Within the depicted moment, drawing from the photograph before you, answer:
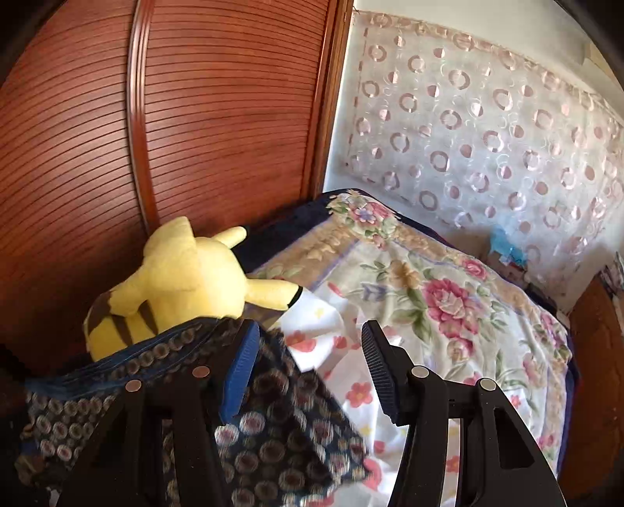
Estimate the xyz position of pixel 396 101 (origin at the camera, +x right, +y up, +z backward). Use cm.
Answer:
(59.0, 113.6, -129.1)

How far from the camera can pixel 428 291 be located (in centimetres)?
73.7

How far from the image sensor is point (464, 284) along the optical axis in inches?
31.12

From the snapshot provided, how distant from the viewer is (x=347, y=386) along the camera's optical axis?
0.391m

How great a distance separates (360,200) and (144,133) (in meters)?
0.914

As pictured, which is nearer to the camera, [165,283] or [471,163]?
[165,283]

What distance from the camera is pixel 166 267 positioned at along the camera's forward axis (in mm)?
336

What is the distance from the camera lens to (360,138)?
1.596 meters

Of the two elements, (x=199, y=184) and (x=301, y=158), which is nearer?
(x=199, y=184)

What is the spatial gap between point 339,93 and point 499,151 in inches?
48.60

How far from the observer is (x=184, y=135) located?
1.640ft

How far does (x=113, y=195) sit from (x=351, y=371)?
0.678m

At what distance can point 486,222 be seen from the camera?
127.4 centimetres

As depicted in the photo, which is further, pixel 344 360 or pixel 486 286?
pixel 486 286

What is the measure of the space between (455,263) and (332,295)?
61.4cm

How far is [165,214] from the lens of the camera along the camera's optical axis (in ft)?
1.897

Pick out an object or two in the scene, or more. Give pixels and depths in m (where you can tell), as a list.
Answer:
- yellow plush toy [187, 281]: 0.359 m
- reddish ribbed wooden wardrobe door [218, 117]: 0.545 m
- circle-pattern lace curtain [468, 129]

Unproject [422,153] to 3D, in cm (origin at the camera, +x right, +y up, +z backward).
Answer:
(76.1, 76.8, -136.6)
